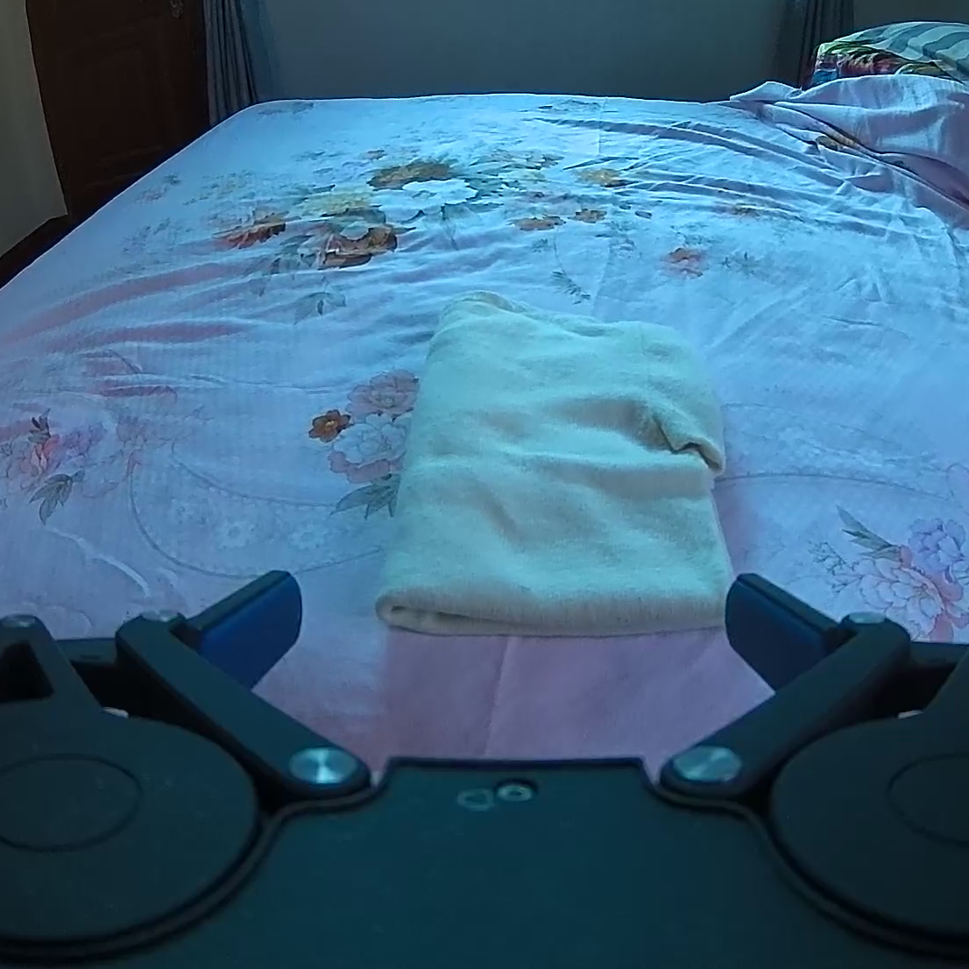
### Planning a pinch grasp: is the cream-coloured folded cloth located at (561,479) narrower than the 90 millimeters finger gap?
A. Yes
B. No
B

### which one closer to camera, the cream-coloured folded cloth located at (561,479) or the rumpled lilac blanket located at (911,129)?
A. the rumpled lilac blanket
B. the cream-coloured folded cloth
B

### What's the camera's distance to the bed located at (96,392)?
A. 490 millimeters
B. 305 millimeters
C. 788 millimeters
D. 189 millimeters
A

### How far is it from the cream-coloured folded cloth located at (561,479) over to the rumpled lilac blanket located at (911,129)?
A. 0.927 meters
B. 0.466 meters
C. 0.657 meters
A

